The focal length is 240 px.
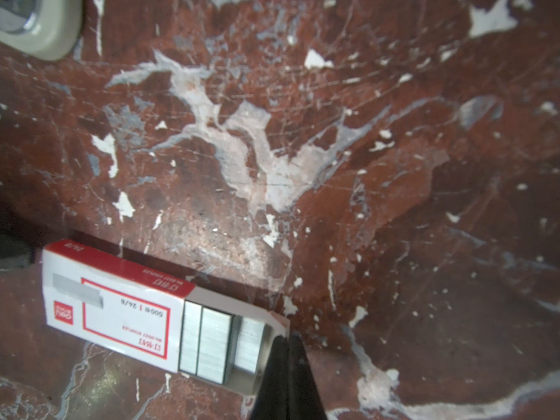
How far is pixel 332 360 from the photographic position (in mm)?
102

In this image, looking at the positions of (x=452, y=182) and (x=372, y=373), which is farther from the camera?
(x=372, y=373)

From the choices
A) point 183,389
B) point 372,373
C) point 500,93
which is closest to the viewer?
point 500,93

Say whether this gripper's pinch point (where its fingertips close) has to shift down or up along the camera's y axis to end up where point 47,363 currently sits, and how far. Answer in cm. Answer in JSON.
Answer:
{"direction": "down", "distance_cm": 3.4}

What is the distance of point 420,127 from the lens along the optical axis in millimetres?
76

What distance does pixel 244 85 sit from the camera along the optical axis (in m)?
0.083

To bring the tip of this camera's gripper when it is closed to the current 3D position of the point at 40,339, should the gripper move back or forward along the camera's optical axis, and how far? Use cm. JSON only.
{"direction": "forward", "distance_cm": 4.3}

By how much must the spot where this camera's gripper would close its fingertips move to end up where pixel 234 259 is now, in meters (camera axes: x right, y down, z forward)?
(-0.020, -0.032, 0.006)

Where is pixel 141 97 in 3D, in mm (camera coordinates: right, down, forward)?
(-53, -40, 92)

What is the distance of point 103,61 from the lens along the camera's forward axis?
0.092m

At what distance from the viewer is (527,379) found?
8.8 centimetres

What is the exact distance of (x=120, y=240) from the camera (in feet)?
0.360

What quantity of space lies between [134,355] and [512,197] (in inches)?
6.33

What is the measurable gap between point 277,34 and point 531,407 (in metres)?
0.161

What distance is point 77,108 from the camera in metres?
0.098

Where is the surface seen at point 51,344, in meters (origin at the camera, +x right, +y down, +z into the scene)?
(-0.129, 0.072, 0.136)

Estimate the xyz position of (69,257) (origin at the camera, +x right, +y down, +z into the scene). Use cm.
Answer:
(-9.2, 1.9, 10.5)

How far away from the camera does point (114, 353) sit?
0.128 meters

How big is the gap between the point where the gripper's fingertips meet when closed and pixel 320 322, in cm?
1.8

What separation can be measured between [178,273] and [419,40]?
12.1 centimetres

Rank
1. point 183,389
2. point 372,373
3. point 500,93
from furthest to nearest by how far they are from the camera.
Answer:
point 183,389 > point 372,373 > point 500,93

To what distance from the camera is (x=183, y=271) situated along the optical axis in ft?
0.350

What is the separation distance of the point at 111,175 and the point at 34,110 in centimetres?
4.1

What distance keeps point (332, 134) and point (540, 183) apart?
6.7 cm

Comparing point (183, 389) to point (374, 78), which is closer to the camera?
point (374, 78)

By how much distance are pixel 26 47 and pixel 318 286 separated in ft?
0.451
